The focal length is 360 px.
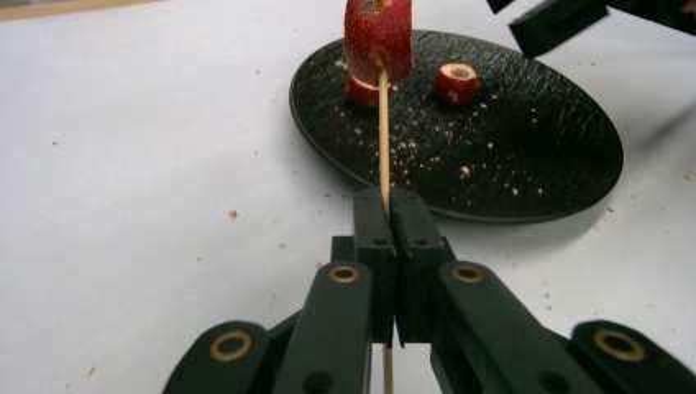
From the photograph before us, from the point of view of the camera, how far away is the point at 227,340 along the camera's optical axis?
58mm

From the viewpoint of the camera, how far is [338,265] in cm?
7.4

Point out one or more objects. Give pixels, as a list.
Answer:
- thin wooden skewer (381, 130)

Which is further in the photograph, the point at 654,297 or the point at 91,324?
the point at 654,297

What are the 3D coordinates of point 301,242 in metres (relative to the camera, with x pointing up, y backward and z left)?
(-0.022, -0.174, 0.023)

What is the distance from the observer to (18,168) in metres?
0.191

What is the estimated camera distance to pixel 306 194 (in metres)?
0.195

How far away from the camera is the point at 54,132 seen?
213 mm

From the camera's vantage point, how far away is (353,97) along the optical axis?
22.9 centimetres

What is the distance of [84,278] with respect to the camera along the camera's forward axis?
0.152 m

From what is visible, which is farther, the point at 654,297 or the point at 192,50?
the point at 192,50

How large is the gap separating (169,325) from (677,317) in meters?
0.223

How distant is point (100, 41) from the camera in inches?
11.46

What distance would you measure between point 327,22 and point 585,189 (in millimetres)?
278

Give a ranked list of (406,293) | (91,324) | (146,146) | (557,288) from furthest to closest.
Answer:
(146,146), (557,288), (91,324), (406,293)

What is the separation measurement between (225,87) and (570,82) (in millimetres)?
254

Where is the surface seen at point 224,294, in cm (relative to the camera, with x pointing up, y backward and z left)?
(-4.2, -15.2, 5.3)

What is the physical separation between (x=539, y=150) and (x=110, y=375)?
0.245 m
